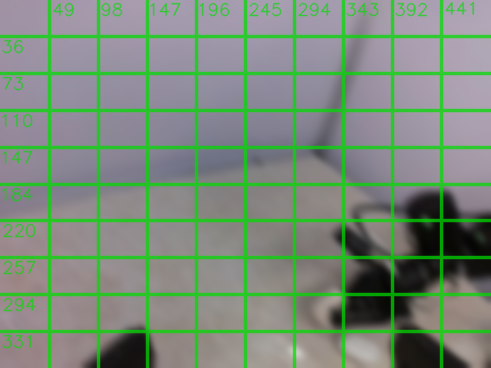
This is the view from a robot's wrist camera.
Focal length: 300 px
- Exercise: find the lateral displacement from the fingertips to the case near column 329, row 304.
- right by 84 millimetres
